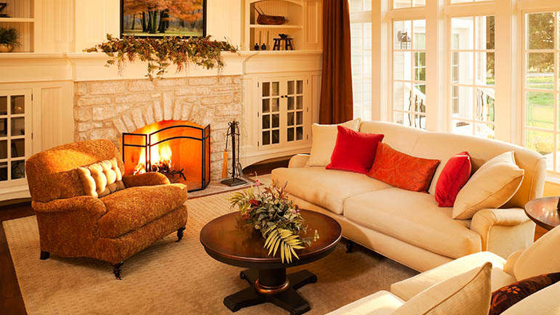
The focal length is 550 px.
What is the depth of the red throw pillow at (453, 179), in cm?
372.7
